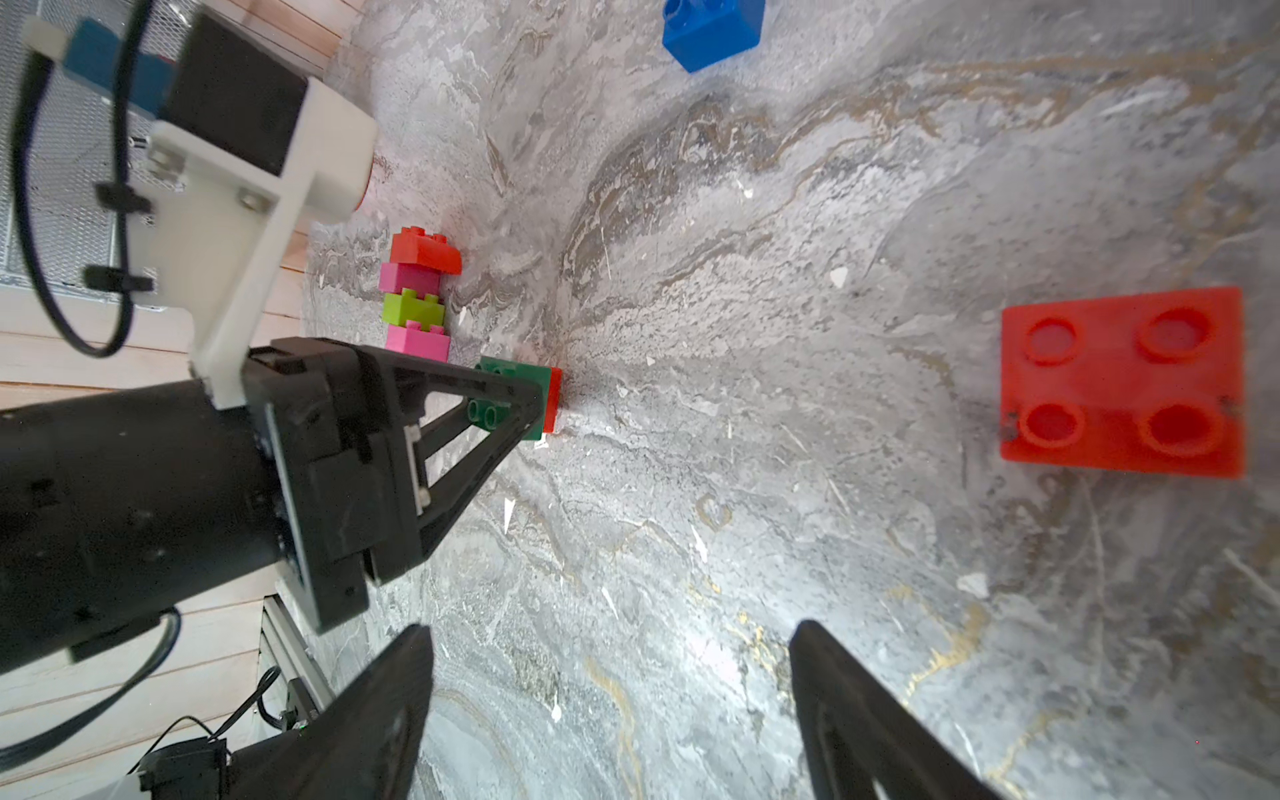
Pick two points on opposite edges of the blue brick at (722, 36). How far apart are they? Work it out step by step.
Real size ~ 3.6 cm
Opposite edges: (663, 36), (760, 36)
Size in pixels = 760 - 663 = 97 px
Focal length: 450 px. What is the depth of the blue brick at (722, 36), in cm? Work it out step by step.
Distance from the camera = focal length * real size / size in pixels = 450 * 3.6 / 97 = 16.7 cm
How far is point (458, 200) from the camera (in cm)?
33.1
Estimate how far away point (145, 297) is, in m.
0.12
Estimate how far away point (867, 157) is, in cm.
13.9
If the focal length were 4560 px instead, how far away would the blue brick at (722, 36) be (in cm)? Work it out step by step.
Distance from the camera = focal length * real size / size in pixels = 4560 * 3.6 / 97 = 169.2 cm
